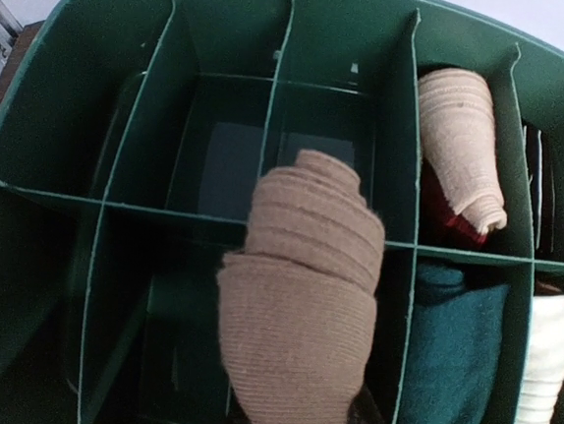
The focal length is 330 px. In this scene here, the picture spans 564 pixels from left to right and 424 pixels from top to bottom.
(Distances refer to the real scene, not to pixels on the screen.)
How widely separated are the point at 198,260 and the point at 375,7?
0.16 meters

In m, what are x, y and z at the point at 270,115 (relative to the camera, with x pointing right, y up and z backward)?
(-0.005, 0.039, -0.131)

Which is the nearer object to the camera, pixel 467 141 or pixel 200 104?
pixel 467 141

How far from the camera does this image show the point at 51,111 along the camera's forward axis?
14.2 cm

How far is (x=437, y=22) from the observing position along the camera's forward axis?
0.449 ft

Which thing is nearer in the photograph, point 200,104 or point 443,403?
point 443,403

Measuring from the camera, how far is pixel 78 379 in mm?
159

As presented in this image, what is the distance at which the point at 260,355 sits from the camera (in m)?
0.07

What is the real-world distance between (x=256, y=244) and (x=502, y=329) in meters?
0.12

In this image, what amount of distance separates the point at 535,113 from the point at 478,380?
0.547 ft

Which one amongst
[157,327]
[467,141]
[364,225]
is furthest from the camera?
[157,327]

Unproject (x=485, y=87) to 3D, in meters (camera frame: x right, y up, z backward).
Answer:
(0.112, 0.070, -0.151)

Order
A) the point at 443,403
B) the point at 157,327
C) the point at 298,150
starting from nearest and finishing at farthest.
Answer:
the point at 443,403, the point at 157,327, the point at 298,150

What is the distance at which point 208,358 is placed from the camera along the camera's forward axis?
0.17m

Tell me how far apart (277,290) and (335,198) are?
2.8cm

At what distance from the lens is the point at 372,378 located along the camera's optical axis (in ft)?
0.41

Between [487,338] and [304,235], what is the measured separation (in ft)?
0.34

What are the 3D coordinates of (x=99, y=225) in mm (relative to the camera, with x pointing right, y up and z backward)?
(-71, -5, -116)

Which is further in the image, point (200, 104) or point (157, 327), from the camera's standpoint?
point (200, 104)

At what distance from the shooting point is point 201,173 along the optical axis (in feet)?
0.63

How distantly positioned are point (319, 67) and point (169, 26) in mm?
94

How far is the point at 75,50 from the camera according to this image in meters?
0.15

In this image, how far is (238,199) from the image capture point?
19.0cm
